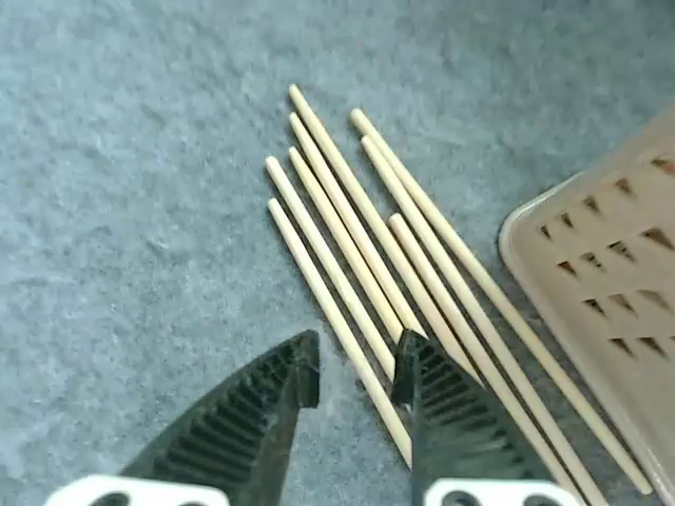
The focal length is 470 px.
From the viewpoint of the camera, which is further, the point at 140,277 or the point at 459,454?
the point at 140,277

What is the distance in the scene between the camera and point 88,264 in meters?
0.190

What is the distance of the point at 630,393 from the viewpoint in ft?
0.575

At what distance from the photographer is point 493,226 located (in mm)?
208

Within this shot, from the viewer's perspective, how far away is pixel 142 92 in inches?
8.27

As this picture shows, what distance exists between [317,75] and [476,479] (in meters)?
0.188

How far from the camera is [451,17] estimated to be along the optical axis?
233 millimetres

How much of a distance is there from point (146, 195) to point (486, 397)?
0.524 ft

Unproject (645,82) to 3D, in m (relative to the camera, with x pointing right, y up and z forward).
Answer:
(0.144, 0.083, 0.232)

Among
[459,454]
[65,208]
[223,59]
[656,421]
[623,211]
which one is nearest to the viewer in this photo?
[459,454]

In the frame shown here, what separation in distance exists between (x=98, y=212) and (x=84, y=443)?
8.9 centimetres

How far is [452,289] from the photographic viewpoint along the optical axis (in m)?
0.198

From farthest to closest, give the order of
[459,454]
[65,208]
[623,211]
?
1. [65,208]
2. [623,211]
3. [459,454]

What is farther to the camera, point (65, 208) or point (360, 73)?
point (360, 73)

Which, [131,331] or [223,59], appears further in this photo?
[223,59]

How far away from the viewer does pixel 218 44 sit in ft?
0.718

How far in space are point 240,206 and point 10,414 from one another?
11.5cm

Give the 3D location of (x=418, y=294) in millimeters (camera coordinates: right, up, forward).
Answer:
(28, -17, 193)

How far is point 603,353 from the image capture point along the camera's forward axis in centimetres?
17.8

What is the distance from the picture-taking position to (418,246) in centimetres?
19.8

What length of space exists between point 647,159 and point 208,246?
0.506 feet

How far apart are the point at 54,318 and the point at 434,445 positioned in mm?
162

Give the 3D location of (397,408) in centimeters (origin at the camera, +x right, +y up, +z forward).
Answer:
(1.8, -6.1, 18.7)
